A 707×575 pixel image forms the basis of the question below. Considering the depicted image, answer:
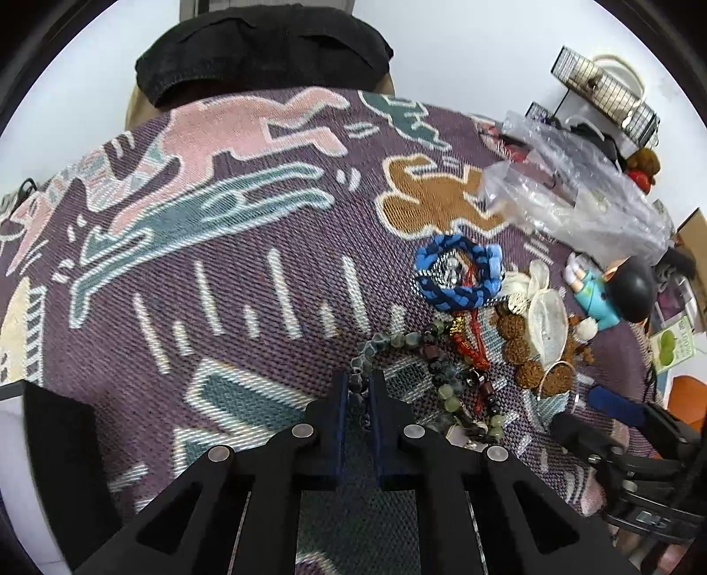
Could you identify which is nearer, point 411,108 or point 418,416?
point 418,416

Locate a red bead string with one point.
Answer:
[469, 345]

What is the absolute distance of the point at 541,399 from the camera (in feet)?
0.487

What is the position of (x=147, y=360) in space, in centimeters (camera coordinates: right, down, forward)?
(-11.5, 2.9, 11.6)

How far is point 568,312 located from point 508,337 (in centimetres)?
10.2

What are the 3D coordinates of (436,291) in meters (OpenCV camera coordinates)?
(0.047, -0.009, 0.153)

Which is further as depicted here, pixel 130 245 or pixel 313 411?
pixel 130 245

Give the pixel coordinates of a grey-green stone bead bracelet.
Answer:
(389, 343)

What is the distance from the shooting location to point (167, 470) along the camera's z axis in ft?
0.305

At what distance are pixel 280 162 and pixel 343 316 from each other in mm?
154

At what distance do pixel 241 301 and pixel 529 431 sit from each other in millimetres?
195

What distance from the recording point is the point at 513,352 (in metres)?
0.151

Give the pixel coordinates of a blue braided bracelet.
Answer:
(460, 274)

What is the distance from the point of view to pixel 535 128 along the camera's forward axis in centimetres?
22.8

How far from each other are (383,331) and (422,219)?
10.3 cm

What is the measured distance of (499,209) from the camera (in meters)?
0.212

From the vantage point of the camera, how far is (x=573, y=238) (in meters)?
0.176

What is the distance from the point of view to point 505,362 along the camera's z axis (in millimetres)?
157

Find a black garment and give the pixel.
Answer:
(265, 49)

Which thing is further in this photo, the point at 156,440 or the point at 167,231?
the point at 167,231

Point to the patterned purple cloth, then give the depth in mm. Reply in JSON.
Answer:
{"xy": [248, 283], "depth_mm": 149}

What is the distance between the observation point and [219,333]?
0.132 meters
